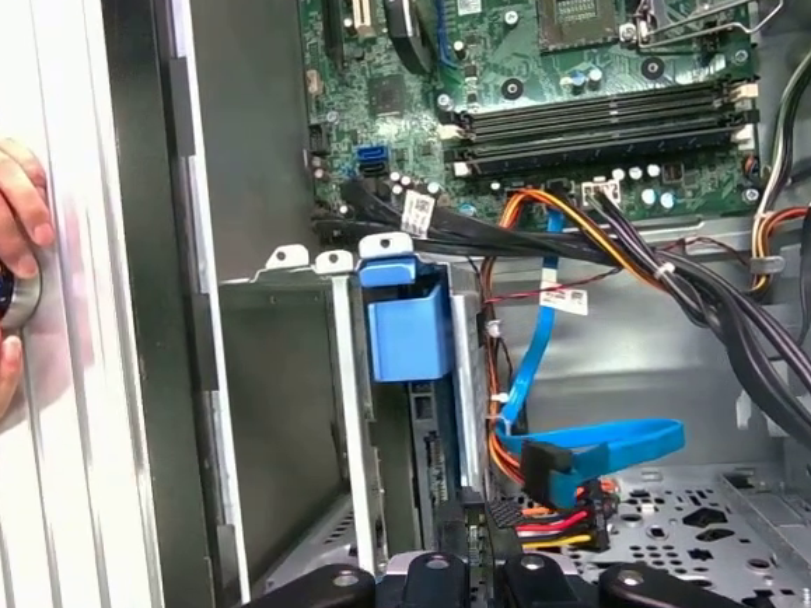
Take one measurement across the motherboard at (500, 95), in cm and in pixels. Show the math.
Actual size ≈ 24.0 cm
Edge pixels: (308, 95), (755, 95)
Apparent size = 755 - 308 = 447 px
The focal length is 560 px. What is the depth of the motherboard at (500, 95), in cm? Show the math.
Distance = focal length * actual size / apparent size = 560 * 24.0 / 447 = 30.1 cm
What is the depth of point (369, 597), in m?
0.105
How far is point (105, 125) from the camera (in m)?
0.375
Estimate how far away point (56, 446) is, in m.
0.390
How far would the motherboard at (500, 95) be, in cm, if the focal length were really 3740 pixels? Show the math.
Distance = focal length * actual size / apparent size = 3740 * 24.0 / 447 = 200.8 cm
